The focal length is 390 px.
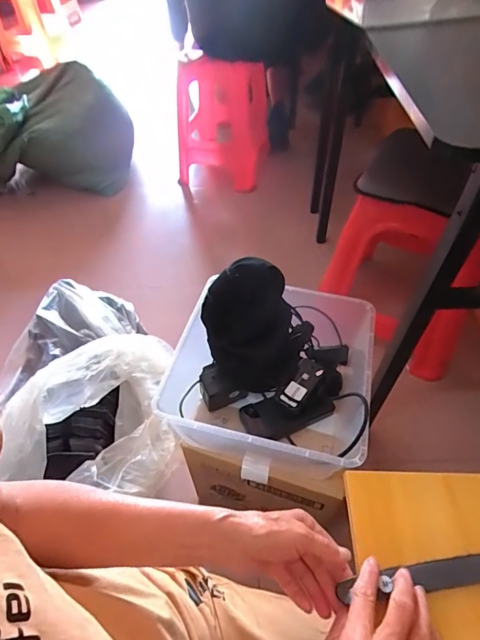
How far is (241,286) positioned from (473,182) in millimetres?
363

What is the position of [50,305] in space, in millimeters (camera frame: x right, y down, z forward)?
(-426, -34, 886)

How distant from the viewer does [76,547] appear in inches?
13.24

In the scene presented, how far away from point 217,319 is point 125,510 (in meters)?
0.38

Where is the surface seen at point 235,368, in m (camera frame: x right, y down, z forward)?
(-0.008, 0.083, 0.666)

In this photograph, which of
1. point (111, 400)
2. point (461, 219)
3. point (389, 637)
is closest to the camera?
point (389, 637)

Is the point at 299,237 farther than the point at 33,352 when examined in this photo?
Yes

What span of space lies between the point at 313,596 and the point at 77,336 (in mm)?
670

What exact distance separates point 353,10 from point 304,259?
1.24 metres

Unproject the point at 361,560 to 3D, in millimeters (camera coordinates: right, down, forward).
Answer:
(112, 222, 362)

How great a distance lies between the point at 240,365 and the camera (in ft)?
2.18

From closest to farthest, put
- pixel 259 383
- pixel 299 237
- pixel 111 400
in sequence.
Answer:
pixel 259 383
pixel 111 400
pixel 299 237

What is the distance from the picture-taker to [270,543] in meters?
0.34

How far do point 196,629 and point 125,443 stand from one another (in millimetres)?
361

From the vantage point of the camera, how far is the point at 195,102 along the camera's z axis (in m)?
1.93

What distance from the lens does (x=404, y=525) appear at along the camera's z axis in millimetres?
388

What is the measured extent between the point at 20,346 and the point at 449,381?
1.05 meters

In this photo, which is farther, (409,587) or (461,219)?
(461,219)

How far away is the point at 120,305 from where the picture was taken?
3.012 feet

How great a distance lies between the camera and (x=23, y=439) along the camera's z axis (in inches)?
20.82

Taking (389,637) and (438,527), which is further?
(438,527)

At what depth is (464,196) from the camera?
1.503 feet

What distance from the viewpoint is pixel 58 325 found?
84.4 cm
